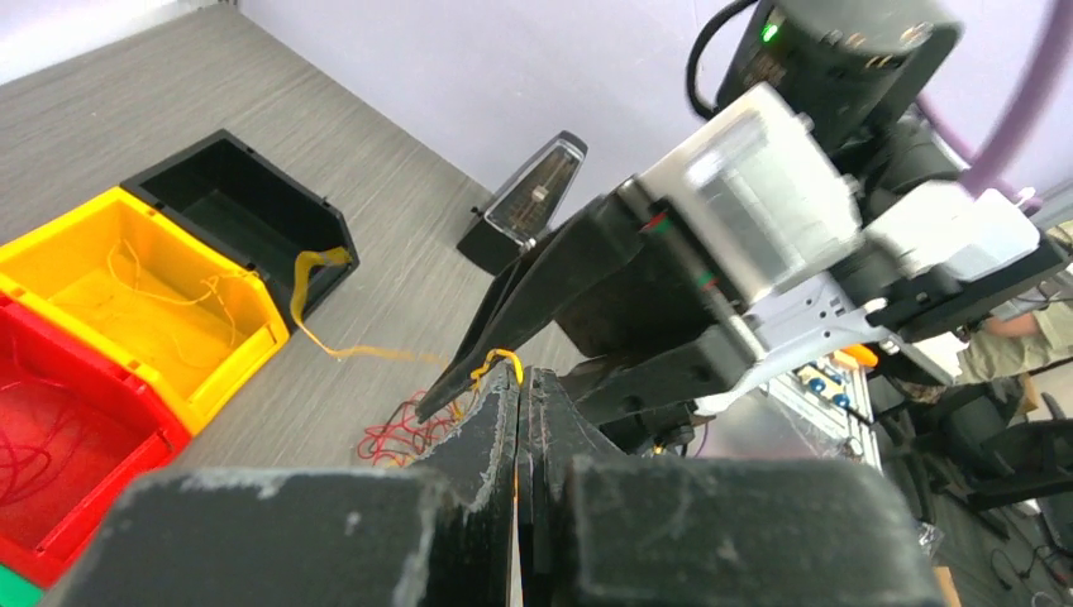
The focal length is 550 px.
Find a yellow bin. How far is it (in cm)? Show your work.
Position in the image: (105, 271)
Edges: (101, 351), (188, 234)
Size in pixels = sqrt((188 - 101)**2 + (351 - 234)**2) = 146 px
Actual size ~ 11.9 cm
Distance from the camera = focal length * actual size / size in pixels = 550 * 11.9 / 146 = 44.8 cm
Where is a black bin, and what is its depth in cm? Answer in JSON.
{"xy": [218, 189], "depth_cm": 58.2}
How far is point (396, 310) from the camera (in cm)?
62.8
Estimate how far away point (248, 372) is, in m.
0.47
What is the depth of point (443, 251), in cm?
71.6
